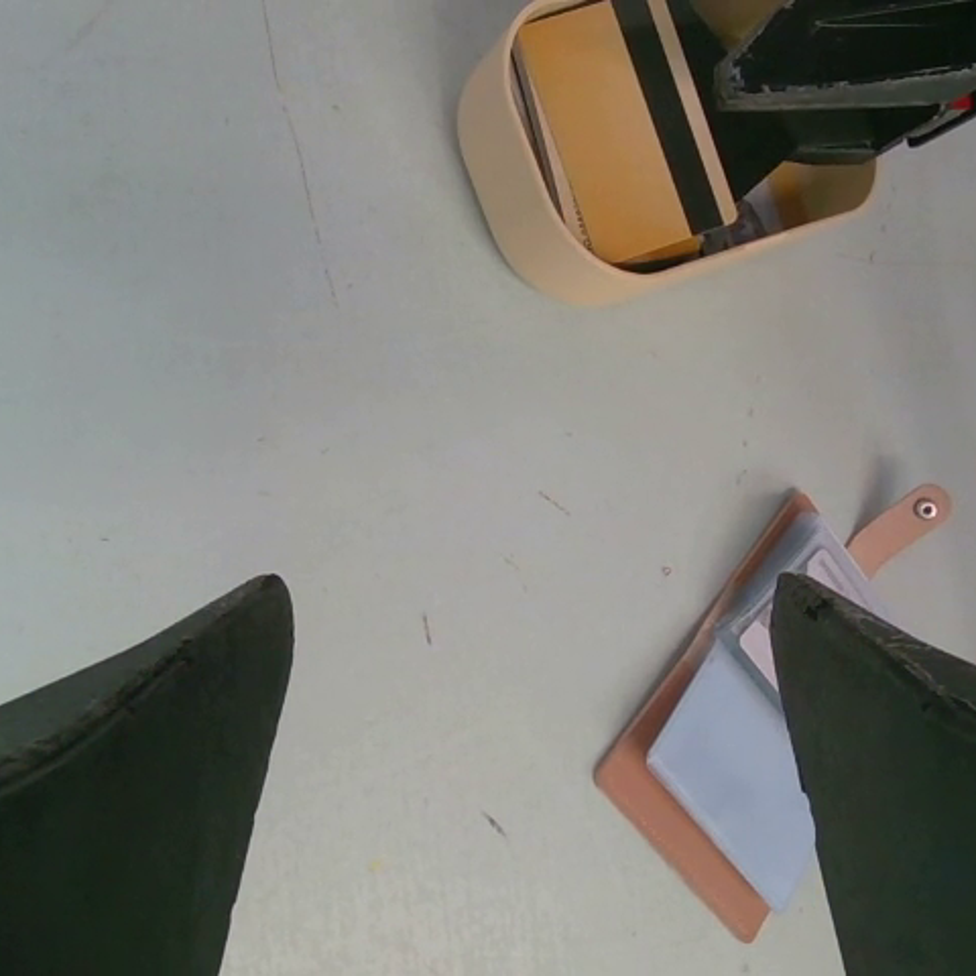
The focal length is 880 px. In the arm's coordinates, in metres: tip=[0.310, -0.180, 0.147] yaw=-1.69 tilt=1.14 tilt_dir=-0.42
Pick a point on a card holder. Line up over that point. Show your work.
Card holder: pixel (690, 804)
Spot straight below the gripper: (286, 615)
Offset right in the picture ~ 0.148 m
Offset up in the picture ~ -0.068 m
Picture right, in the arm's axes = (cos(yaw), sin(yaw)) = (cos(-1.69), sin(-1.69)) = (-0.119, -0.993)
Picture up, in the arm's axes = (-sin(yaw), cos(yaw)) = (0.993, -0.119)
Move = offset right * picture right + offset up * picture up = 0.148 * (-0.119, -0.993) + (-0.068) * (0.993, -0.119) = (-0.085, -0.139) m
New position = tip + move = (0.310, -0.180) + (-0.085, -0.139) = (0.225, -0.319) m
Length of the move = sqrt((-0.085)**2 + (-0.139)**2) = 0.163 m
Lined up already (within 0.02 m)? 0.163 >= 0.02, so no
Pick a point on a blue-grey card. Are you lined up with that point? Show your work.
Blue-grey card: pixel (724, 757)
Spot straight below the gripper: (286, 615)
Offset right in the picture ~ 0.164 m
Offset up in the picture ~ -0.052 m
Picture right, in the arm's axes = (cos(yaw), sin(yaw)) = (cos(-1.69), sin(-1.69)) = (-0.119, -0.993)
Picture up, in the arm's axes = (-sin(yaw), cos(yaw)) = (0.993, -0.119)
Move = offset right * picture right + offset up * picture up = 0.164 * (-0.119, -0.993) + (-0.052) * (0.993, -0.119) = (-0.071, -0.157) m
New position = tip + move = (0.310, -0.180) + (-0.071, -0.157) = (0.239, -0.337) m
Length of the move = sqrt((-0.071)**2 + (-0.157)**2) = 0.172 m
Lined up (within 0.02 m)? 0.172 >= 0.02, so no
